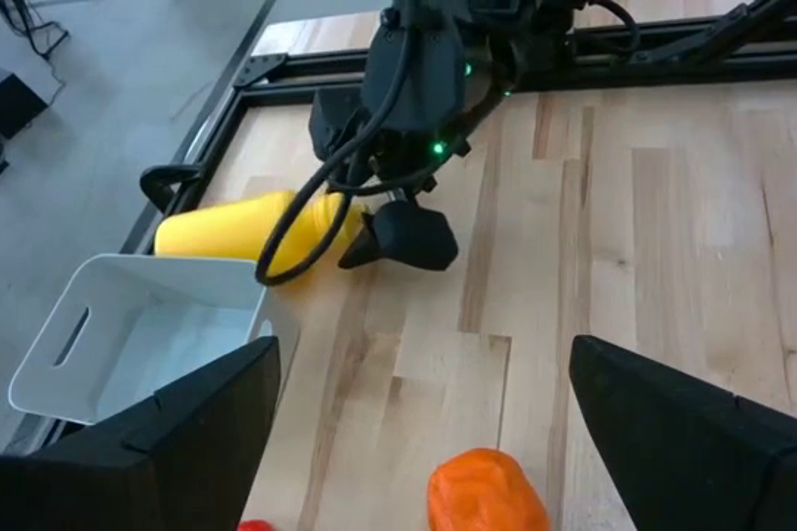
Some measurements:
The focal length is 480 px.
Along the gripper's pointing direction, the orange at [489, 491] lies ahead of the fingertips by 10.9 centimeters.
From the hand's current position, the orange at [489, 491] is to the right.
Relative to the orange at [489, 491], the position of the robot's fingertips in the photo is higher.
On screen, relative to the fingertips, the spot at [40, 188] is higher.
